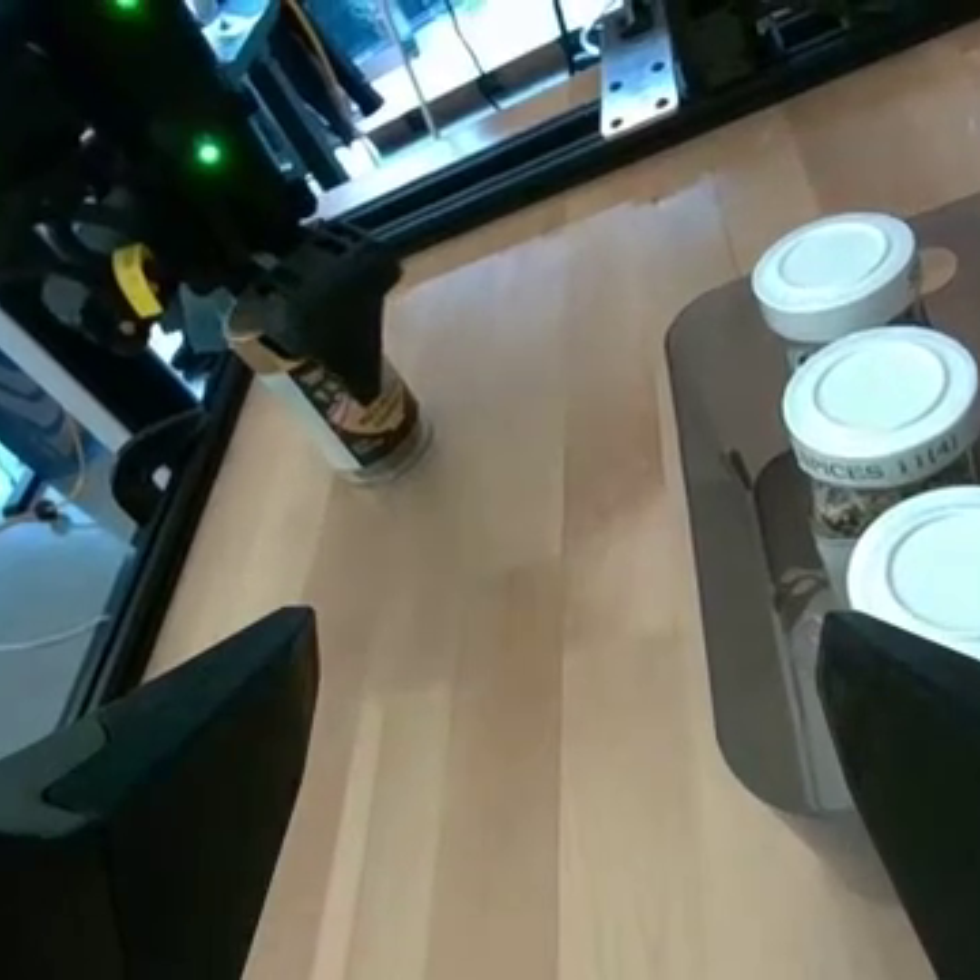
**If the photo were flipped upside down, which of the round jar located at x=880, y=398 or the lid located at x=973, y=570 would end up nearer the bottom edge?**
The round jar.

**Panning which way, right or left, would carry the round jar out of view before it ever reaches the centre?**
Left.

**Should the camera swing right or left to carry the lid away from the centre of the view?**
Left.

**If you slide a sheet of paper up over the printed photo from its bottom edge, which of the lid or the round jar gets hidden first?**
The lid.

